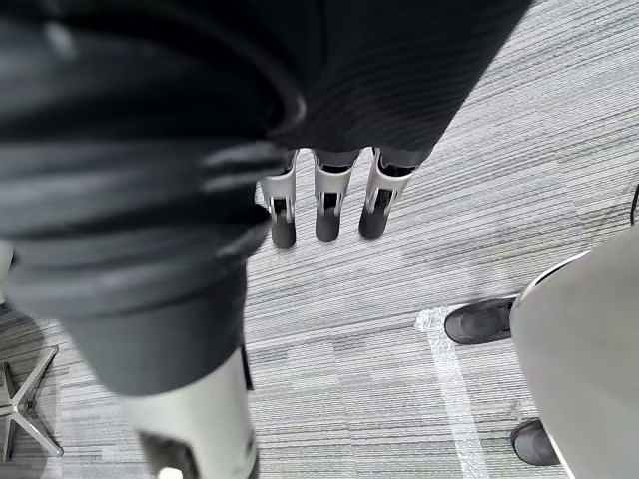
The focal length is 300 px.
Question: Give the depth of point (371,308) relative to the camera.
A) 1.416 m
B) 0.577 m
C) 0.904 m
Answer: B) 0.577 m

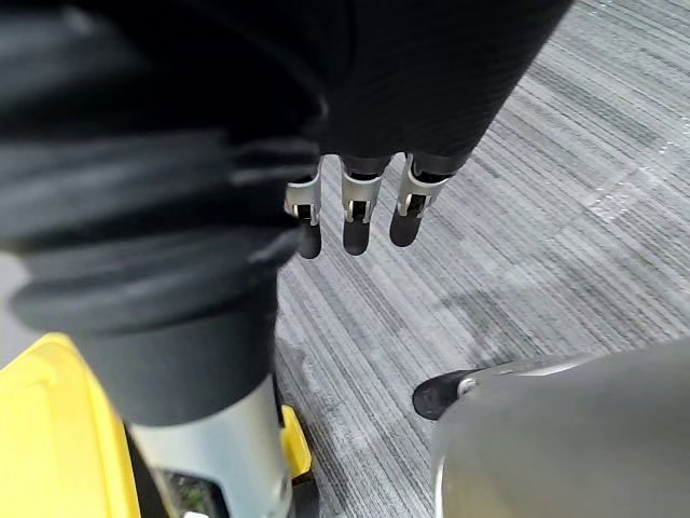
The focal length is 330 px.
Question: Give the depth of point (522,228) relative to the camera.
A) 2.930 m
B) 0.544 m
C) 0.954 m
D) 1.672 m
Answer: B) 0.544 m

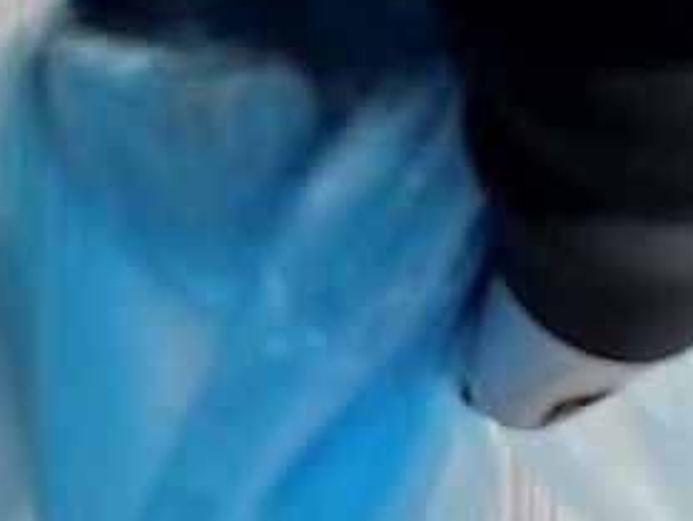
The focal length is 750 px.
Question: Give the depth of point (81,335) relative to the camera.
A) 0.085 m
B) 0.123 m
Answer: B) 0.123 m

